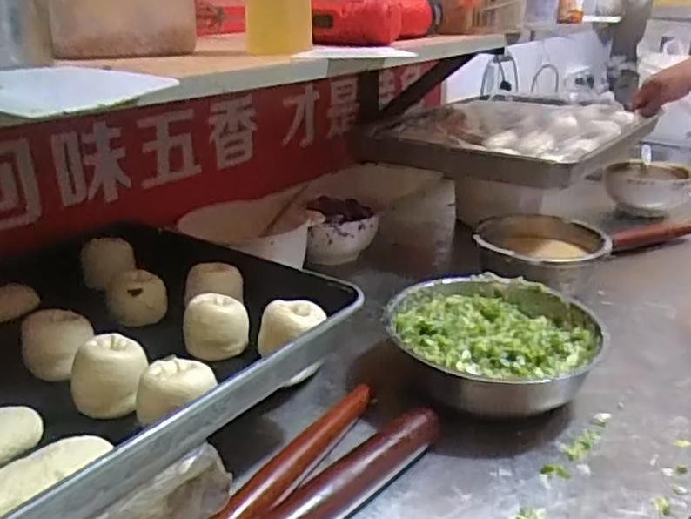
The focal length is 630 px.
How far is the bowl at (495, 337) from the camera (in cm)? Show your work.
Edge pixels: (383, 317), (600, 358)
True span: about 25.1 cm
Apparent span = sqrt((600 - 383)^2 + (358 - 317)^2) = 221 px
Distance = focal length * true span / apparent span = 630 * 25.1 / 221 = 71.6 cm
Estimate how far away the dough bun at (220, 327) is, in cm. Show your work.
Edge pixels: (216, 293), (216, 361)
True span: about 6.3 cm
Apparent span = 361 - 293 = 68 px
Distance = focal length * true span / apparent span = 630 * 6.3 / 68 = 58.4 cm
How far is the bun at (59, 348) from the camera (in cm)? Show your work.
Edge pixels: (20, 335), (94, 335)
True span: about 6.4 cm
Apparent span = 94 - 20 = 74 px
Distance = focal length * true span / apparent span = 630 * 6.4 / 74 = 54.5 cm
